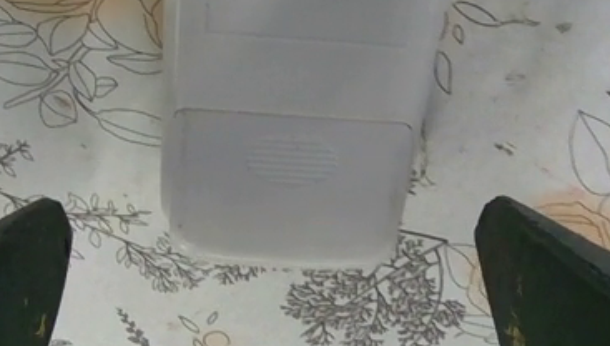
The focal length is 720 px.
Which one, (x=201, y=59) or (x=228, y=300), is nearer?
(x=201, y=59)

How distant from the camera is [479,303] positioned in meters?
0.198

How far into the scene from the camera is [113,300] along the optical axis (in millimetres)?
190

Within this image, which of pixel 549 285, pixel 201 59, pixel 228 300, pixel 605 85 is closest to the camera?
pixel 549 285

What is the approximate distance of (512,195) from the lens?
180 millimetres

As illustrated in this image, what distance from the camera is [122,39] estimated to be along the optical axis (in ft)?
0.499

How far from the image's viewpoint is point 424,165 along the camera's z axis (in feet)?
0.571

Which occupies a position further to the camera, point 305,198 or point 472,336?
point 472,336

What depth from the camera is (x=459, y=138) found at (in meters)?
0.171

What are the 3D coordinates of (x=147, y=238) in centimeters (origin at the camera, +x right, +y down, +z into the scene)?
(-4.0, 1.6, 18.0)

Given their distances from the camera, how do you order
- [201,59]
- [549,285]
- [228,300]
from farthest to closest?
[228,300] → [201,59] → [549,285]

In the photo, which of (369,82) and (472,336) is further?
(472,336)

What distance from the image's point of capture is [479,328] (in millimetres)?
203

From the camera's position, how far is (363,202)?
15.5 centimetres

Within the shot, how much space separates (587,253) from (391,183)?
51 mm

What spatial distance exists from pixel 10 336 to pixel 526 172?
121 millimetres

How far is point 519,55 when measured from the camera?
160mm

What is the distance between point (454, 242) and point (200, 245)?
0.067 m

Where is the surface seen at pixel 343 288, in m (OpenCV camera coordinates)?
(0.010, 0.030, 0.193)

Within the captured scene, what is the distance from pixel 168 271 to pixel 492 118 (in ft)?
0.292

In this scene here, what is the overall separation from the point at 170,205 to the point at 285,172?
0.087 ft

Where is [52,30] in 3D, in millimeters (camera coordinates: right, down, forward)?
(-54, -30, 150)

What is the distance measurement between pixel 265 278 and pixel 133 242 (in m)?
0.035
